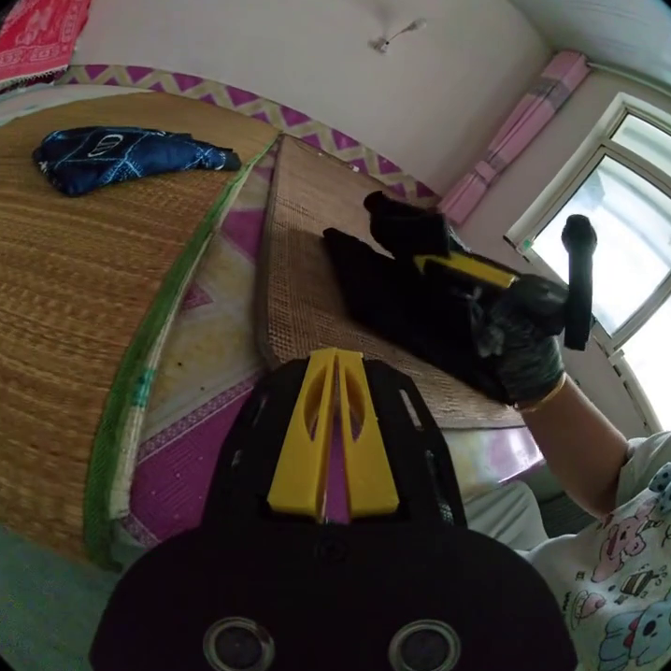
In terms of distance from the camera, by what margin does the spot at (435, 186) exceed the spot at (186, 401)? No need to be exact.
about 195 cm

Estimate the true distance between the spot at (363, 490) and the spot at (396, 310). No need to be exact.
about 36 cm

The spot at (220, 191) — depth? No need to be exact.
about 40 cm

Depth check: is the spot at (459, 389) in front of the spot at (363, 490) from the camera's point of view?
no

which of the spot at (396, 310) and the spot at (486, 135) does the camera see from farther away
the spot at (486, 135)

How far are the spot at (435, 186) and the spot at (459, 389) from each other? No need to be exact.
about 240 cm

